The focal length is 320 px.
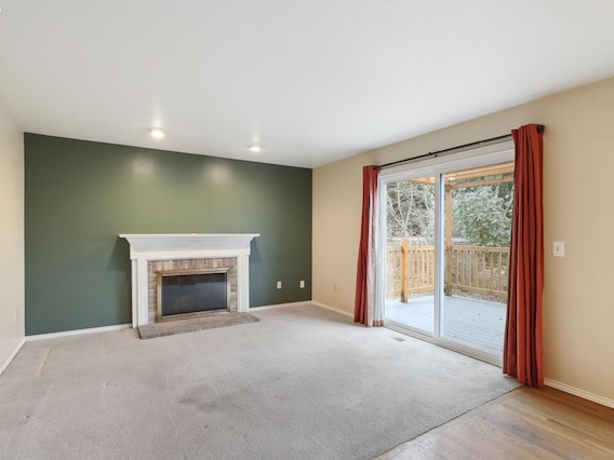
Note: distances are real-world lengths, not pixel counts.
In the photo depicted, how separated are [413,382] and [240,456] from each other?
5.27ft

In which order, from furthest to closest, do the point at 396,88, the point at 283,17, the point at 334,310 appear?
the point at 334,310 > the point at 396,88 > the point at 283,17

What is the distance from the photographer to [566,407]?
2.43 metres

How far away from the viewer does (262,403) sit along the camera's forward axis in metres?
2.41

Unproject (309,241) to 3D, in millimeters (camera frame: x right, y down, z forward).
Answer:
(41, 205, 5860)

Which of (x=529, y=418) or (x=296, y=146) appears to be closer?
(x=529, y=418)

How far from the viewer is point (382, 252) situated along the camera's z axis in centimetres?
451

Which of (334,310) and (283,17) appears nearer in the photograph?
(283,17)

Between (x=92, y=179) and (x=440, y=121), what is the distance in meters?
4.27

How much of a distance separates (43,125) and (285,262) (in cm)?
373

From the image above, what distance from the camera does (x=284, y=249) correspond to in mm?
5580

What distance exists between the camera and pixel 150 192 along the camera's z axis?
446 centimetres

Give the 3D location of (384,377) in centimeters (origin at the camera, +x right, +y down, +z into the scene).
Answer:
(68, 131, 288)

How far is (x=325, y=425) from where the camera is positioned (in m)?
2.14

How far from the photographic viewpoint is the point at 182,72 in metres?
2.37

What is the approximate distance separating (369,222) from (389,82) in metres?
2.19

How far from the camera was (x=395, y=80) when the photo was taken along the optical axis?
252 cm

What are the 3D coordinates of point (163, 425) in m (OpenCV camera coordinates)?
(-0.95, 1.30, 2.10)

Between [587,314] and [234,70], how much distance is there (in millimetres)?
3307

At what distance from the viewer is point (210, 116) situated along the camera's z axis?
10.6 feet

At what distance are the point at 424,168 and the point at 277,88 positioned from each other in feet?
7.05

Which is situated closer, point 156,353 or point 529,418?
point 529,418

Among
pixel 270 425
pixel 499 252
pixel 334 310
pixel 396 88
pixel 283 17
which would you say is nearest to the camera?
pixel 283 17
